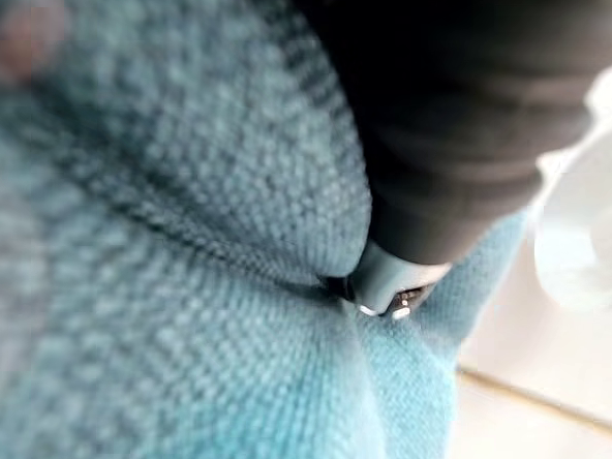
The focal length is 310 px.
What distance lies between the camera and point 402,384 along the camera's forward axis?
0.304 ft

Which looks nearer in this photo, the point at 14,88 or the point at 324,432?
the point at 14,88

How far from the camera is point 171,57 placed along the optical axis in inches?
1.69

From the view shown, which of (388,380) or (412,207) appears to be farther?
(388,380)

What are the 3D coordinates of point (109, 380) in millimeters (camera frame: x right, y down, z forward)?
(-28, 22, 44)

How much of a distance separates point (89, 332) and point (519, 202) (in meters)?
0.080

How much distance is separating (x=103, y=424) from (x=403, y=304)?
6.8 centimetres

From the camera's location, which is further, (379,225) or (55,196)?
(379,225)

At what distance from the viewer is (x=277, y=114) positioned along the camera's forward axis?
51 millimetres

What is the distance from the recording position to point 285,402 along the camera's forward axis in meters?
0.060

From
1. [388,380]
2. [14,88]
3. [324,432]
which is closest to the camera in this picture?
[14,88]

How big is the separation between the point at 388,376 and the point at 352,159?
65 millimetres

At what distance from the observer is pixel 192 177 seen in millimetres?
49

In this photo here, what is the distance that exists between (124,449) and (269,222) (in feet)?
0.133

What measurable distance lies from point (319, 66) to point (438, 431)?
0.340ft

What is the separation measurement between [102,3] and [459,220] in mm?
68

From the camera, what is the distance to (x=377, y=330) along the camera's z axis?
0.094 m

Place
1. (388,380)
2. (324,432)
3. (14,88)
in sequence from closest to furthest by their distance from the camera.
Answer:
(14,88) → (324,432) → (388,380)

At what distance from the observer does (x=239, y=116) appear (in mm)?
49

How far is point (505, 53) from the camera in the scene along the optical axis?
0.048 metres

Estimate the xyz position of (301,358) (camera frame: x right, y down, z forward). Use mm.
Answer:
(-1, 27, 67)

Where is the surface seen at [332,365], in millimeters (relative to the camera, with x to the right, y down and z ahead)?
(6, 31, 71)

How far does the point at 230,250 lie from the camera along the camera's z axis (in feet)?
0.199
